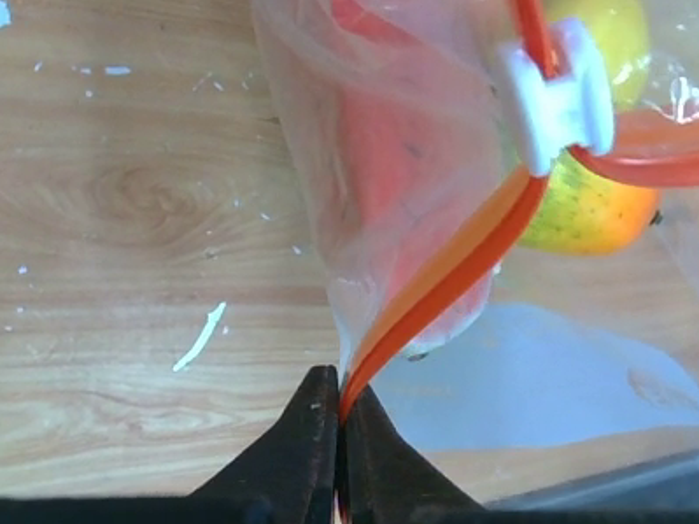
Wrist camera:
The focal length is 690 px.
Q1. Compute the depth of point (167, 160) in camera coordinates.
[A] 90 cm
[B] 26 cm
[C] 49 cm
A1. B

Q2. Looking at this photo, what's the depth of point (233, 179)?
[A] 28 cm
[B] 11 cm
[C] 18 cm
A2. A

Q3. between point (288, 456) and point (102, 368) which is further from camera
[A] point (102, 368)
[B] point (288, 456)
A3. A

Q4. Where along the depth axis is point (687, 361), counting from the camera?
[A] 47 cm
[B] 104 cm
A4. A

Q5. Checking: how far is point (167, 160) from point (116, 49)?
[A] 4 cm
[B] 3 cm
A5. A

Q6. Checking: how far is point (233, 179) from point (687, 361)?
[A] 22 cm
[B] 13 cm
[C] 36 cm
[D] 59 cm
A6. C

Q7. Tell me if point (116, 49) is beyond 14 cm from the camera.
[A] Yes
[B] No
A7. A

